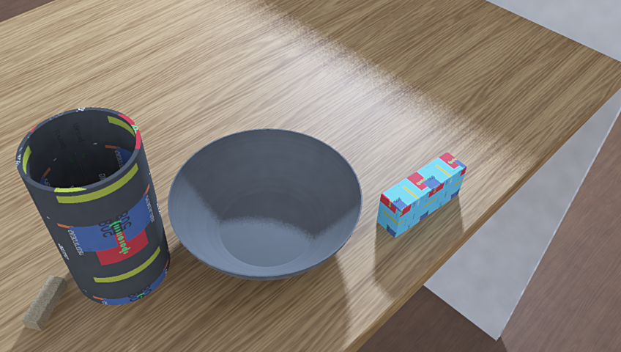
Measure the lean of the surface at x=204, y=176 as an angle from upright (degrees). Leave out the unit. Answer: 40
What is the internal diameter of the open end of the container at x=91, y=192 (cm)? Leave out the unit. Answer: 9.8
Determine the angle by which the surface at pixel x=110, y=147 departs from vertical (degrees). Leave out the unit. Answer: 0
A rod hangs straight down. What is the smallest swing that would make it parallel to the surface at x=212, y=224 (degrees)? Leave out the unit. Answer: 52
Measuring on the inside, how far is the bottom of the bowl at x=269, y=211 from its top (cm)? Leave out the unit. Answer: 5.9
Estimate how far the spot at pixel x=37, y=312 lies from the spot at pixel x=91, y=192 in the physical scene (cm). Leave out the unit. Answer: 18.5
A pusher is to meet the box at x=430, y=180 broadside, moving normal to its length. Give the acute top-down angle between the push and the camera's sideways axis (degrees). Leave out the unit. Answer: 50
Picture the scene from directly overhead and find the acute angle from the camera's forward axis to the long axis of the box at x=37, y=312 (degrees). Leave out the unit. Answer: 11
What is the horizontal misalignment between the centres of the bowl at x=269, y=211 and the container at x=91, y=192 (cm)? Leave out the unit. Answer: 16.5
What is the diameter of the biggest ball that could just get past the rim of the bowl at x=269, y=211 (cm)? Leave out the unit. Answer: 20.8
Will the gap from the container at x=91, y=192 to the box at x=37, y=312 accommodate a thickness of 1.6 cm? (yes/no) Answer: no
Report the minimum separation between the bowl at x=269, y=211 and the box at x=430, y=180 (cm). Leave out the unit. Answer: 2.7
